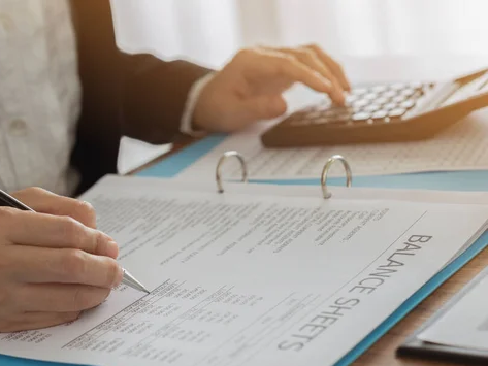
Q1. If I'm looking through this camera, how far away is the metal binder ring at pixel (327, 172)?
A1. around 75 centimetres

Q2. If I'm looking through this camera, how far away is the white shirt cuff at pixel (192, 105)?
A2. around 96 centimetres

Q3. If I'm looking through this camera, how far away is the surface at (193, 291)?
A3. around 62 centimetres

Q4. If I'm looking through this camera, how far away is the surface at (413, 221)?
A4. around 66 centimetres

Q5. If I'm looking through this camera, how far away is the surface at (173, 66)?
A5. around 101 centimetres

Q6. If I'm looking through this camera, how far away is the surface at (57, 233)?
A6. around 61 centimetres

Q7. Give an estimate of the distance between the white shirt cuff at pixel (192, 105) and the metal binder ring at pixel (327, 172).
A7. around 23 centimetres

